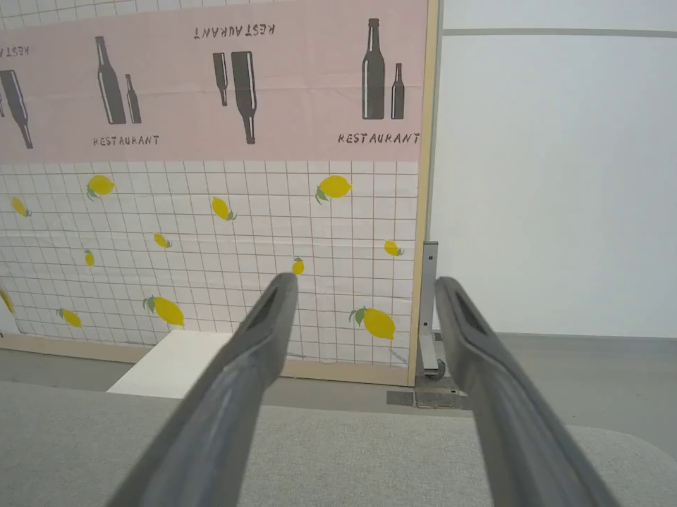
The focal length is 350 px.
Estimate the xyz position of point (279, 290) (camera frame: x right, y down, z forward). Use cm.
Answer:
(-1.7, 1.1, 10.2)

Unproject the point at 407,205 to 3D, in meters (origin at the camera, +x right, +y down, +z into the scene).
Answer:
(0.157, -0.108, 0.784)

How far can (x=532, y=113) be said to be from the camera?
845mm

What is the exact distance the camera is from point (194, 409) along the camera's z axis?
6.8 cm

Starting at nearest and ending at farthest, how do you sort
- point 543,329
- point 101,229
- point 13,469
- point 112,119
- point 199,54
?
1. point 13,469
2. point 199,54
3. point 112,119
4. point 101,229
5. point 543,329

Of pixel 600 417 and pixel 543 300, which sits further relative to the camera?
pixel 543 300

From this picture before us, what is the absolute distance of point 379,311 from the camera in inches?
34.97

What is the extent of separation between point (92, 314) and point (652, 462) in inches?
50.58

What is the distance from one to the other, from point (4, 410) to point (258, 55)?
0.73 m

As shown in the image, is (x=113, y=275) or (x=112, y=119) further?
(x=113, y=275)

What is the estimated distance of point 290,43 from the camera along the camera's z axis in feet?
2.32

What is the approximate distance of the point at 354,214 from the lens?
31.96 inches

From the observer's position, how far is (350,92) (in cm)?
72.2

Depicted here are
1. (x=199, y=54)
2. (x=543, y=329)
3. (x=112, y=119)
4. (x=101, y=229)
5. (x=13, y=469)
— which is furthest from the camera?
(x=543, y=329)

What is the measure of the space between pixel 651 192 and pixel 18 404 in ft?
4.47

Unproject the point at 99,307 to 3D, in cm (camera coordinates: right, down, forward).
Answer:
(-69.9, 15.8, 103.7)

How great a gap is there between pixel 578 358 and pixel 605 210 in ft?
1.53

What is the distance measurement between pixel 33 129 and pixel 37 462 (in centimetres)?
84.3

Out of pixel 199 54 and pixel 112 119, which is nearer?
pixel 199 54

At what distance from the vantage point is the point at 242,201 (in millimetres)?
845

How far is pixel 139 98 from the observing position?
2.605 feet

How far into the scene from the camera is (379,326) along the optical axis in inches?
35.57

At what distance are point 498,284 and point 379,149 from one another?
1.854ft
